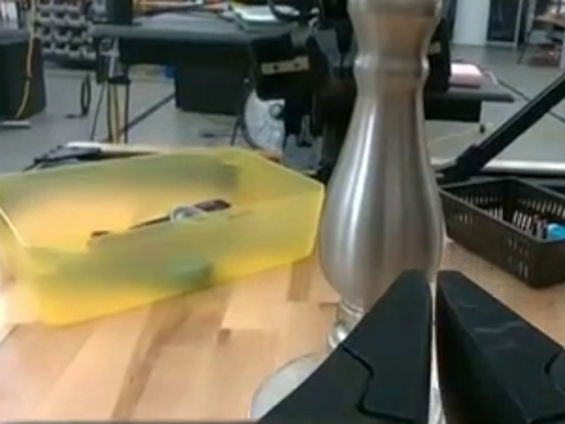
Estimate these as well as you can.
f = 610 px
farther target (pixel (19,387), pixel (490,290)): Pixel (490,290)
pixel (552,358) range from camera: 0.068 m
real distance pixel (463,294) to pixel (231,332): 0.399 m
pixel (552,358) to pixel (19,387) dist: 0.415 m
pixel (463,294) camera range: 0.091 m
pixel (121,309) distance to camera: 0.506 m
